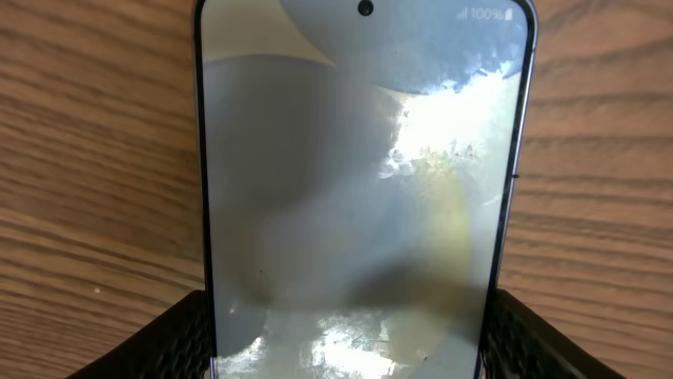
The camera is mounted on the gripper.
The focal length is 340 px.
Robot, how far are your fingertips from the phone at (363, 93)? 5.9 cm
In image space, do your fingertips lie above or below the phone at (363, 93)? below
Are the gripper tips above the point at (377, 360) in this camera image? yes
